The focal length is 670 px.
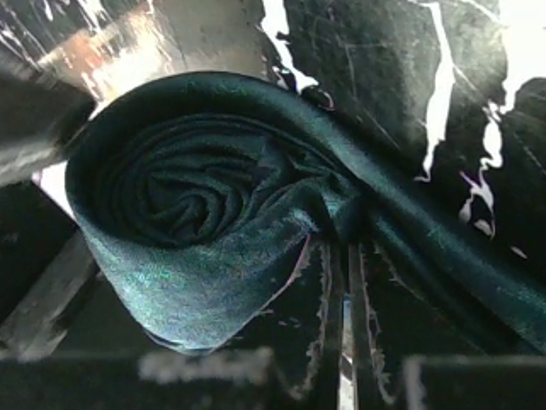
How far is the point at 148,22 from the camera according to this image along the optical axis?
0.569ft

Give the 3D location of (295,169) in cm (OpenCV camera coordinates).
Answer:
(0.5, -0.7, 13.6)

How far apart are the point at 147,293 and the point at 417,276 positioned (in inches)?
2.24

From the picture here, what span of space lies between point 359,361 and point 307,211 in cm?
5.1

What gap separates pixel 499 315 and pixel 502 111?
43 mm

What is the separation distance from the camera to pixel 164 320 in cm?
14.8

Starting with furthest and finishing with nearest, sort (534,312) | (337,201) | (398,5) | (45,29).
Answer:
(45,29), (337,201), (534,312), (398,5)

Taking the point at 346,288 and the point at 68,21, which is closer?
the point at 346,288

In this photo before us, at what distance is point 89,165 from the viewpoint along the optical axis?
0.145 m

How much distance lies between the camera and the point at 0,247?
0.203 meters

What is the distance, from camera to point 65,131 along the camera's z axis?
12.3 centimetres

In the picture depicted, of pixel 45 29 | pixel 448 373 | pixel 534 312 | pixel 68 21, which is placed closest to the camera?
pixel 448 373

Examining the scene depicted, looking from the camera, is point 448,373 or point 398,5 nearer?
point 448,373

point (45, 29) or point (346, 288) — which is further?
point (45, 29)

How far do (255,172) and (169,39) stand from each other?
0.051 meters

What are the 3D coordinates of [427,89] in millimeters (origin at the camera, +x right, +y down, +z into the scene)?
(22, -17, 93)

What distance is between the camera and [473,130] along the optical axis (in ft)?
0.301

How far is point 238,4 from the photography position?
0.400 feet

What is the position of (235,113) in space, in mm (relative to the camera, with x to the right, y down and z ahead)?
(-8, -20, 142)

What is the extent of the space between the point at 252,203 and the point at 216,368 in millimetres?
101

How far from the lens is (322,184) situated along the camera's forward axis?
0.129 meters

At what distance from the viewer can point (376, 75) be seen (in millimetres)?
102
